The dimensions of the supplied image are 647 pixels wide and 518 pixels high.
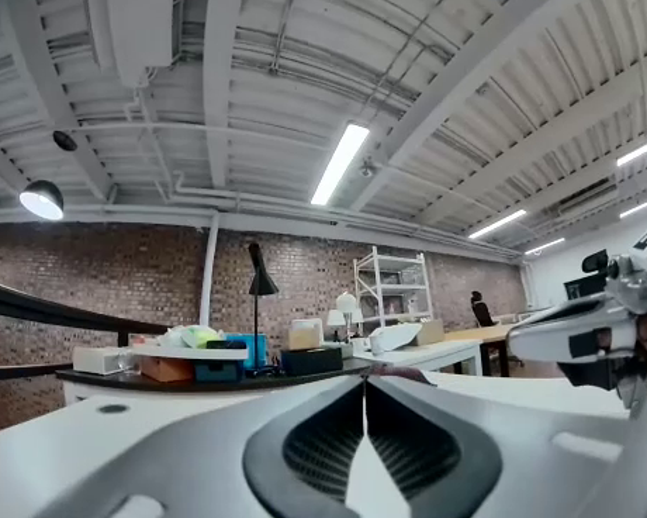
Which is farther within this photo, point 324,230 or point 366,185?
point 324,230

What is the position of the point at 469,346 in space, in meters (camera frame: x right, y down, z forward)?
(0.698, 0.429, 0.835)

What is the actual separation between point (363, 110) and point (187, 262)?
9.091 feet

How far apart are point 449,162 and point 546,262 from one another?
4.30m

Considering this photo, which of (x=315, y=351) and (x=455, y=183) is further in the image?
(x=455, y=183)

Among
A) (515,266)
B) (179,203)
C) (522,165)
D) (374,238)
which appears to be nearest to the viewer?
(522,165)

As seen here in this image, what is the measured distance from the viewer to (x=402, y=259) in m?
2.94

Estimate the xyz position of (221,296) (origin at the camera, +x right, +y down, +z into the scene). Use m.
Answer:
(-1.318, 0.463, 2.652)

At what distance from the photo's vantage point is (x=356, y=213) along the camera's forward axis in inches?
121.79

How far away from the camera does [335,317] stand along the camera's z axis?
2.21m

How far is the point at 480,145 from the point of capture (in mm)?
2161

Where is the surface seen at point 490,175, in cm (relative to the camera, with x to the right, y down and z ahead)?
(234.5, -126.6, 241.7)

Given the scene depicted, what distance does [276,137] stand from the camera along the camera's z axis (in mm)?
1861

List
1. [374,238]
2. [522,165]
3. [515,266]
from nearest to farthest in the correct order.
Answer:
[522,165] < [374,238] < [515,266]

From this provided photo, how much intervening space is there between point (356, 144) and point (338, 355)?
1.64 m

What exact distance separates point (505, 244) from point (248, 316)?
6259 mm

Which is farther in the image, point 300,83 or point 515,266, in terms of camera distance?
point 515,266

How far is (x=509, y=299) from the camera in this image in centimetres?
462.4

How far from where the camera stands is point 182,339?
0.68m

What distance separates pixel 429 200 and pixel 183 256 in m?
3.90

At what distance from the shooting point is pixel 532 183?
2607 millimetres

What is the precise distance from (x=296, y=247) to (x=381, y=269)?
4.595ft

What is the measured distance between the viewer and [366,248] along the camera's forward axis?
3578 millimetres
